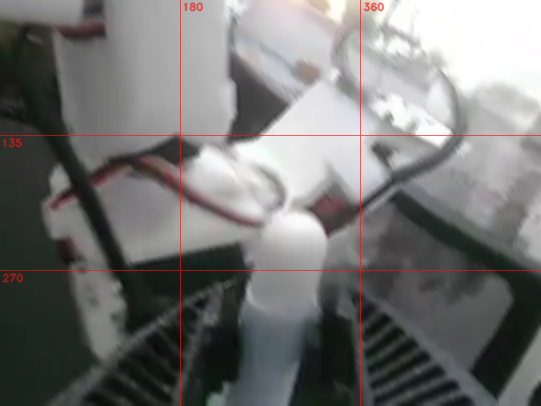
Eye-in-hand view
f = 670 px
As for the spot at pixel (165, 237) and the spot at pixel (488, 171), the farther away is the spot at pixel (488, 171).
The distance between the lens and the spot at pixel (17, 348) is 43.7 cm.
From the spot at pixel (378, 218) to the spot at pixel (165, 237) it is 47.5 cm.
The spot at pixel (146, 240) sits 22.3 cm from the camera.
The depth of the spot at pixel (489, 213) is 74.6 cm.
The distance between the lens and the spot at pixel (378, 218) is 67.7 cm.
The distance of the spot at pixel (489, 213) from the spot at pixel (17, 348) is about 51.7 cm.
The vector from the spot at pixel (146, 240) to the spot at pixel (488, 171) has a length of 60.5 cm.
